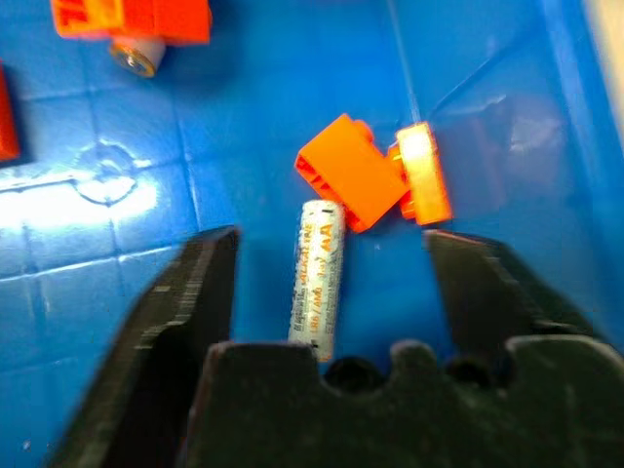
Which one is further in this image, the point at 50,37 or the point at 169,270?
the point at 50,37

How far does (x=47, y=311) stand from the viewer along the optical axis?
111 mm

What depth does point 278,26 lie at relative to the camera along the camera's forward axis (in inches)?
5.21

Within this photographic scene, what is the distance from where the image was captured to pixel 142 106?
123mm

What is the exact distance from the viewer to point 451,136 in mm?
114

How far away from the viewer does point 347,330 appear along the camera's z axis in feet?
0.390

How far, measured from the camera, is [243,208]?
4.78 inches

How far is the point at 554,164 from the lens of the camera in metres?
0.082

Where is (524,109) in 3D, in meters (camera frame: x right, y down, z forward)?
(0.050, -0.029, 0.088)

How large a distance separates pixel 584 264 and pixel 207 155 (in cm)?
10.5

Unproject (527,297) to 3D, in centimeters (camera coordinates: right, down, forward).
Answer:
(4.1, 1.2, 7.0)

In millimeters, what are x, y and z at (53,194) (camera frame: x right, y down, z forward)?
(-78, -12, 117)

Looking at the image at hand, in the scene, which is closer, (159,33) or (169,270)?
(169,270)

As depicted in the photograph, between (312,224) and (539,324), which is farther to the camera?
(312,224)

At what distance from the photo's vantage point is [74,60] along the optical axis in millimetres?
123

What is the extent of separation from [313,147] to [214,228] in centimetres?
3.9

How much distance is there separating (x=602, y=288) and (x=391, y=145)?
7.4cm

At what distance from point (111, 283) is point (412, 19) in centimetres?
12.8

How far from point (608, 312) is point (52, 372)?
0.139 metres

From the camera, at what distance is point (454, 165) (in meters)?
0.115

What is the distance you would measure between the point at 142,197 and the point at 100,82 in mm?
41
